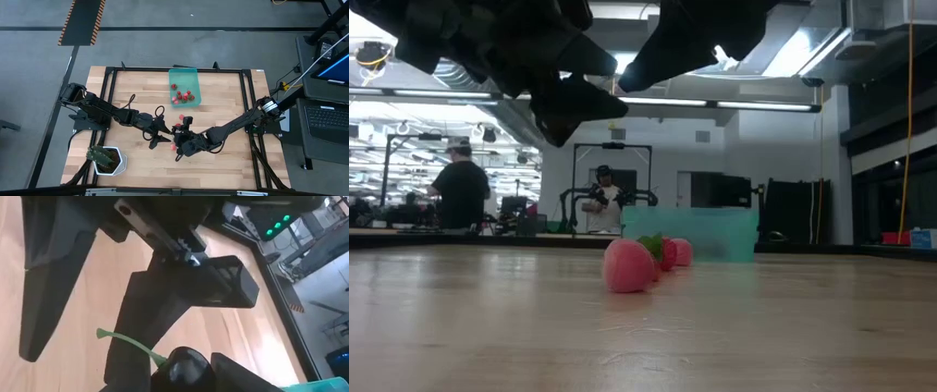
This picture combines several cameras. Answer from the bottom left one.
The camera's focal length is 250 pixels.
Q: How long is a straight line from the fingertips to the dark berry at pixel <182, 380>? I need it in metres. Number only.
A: 0.014
